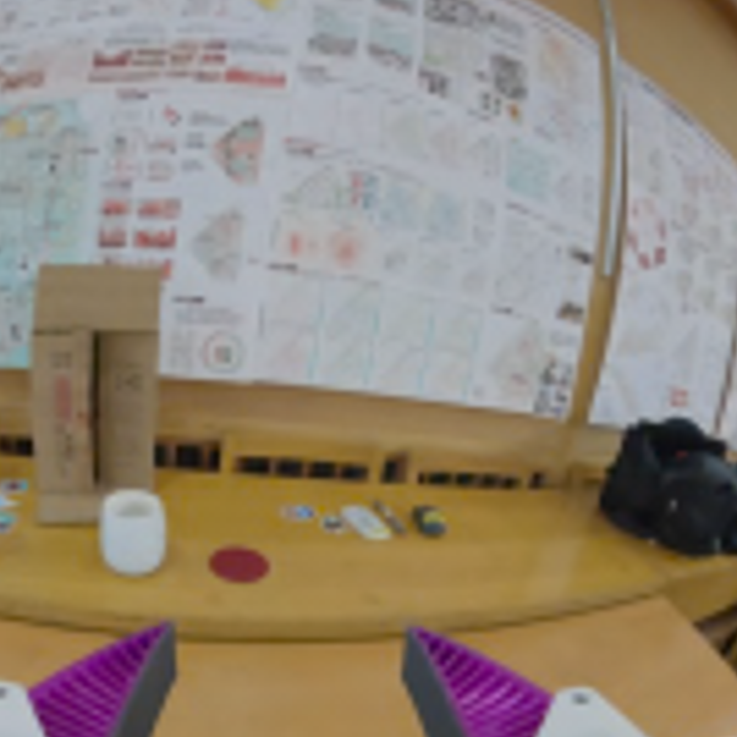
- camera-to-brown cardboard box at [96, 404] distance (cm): 73.9
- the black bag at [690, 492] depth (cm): 91.3
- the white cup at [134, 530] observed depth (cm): 53.8
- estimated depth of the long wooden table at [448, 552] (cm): 81.4
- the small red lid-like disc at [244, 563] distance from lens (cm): 65.6
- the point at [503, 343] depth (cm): 111.4
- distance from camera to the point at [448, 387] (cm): 109.8
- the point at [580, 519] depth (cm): 108.1
